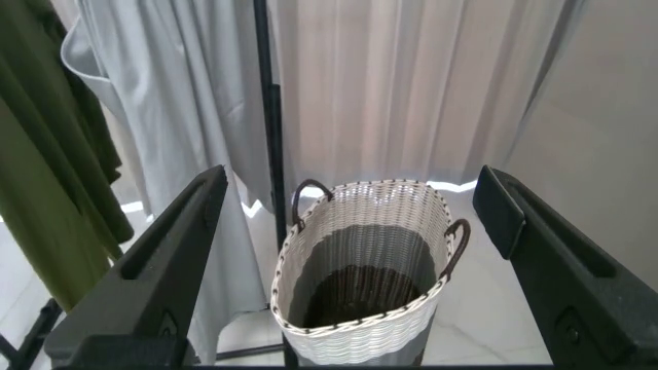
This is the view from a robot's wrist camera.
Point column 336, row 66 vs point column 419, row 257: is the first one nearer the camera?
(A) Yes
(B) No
(B)
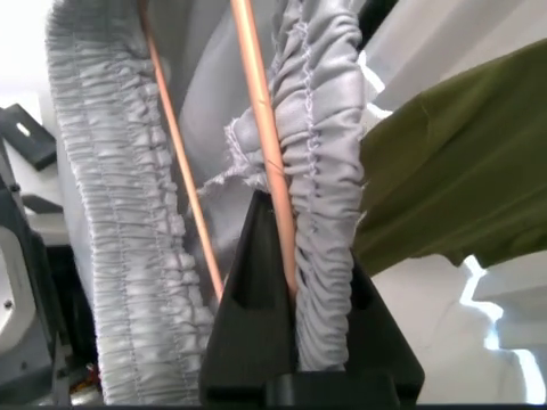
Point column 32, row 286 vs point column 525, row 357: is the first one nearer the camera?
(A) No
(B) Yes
(B)
